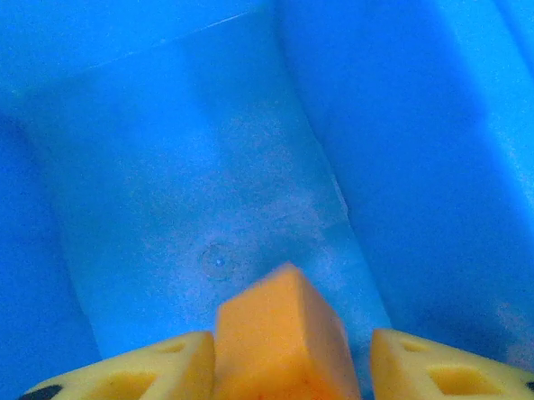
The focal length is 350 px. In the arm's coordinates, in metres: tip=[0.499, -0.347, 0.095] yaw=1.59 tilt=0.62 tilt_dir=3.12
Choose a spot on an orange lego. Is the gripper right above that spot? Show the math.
Orange lego: pixel (282, 350)
Where the gripper would land: (291, 349)
Offset right in the picture ≈ -0.002 m
Offset up in the picture ≈ 0.001 m
Picture right, in the arm's axes = (cos(yaw), sin(yaw)) = (cos(1.59), sin(1.59)) = (-0.019, 1.000)
Picture up, in the arm's axes = (-sin(yaw), cos(yaw)) = (-1.000, -0.019)
Move = offset right × picture right + offset up × picture up = -0.002 × (-0.019, 1.000) + 0.001 × (-1.000, -0.019) = (-0.001, -0.002) m
New position = tip + move = (0.499, -0.347) + (-0.001, -0.002) = (0.498, -0.349) m
Distance to move = √((-0.001)² + (-0.002)²) = 0.002 m
Lined up (within 0.02 m)? 0.002 < 0.02, so yes
